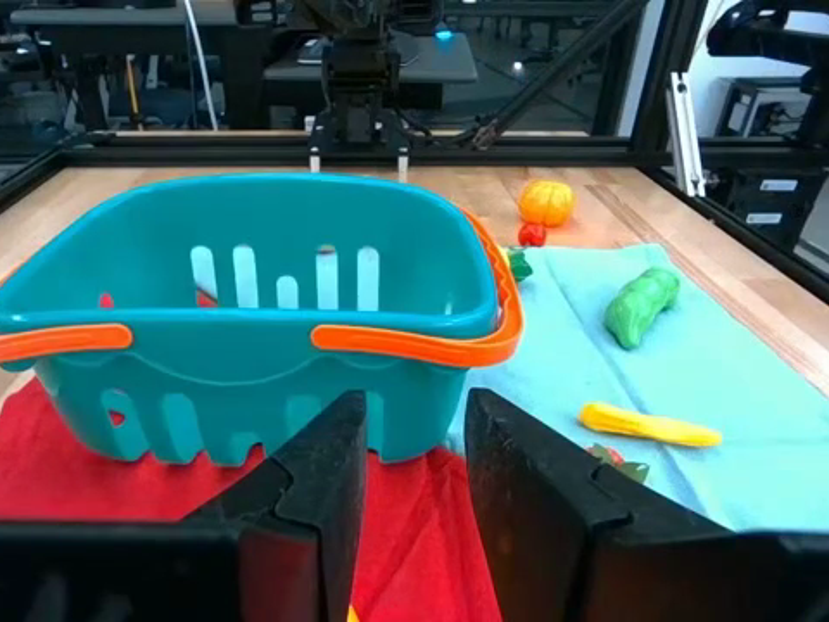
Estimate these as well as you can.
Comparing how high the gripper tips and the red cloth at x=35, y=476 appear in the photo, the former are higher.
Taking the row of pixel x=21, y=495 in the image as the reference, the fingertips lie above it.
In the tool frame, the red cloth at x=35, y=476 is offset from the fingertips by 0.170 meters left, 0.106 meters down and 0.126 meters forward.
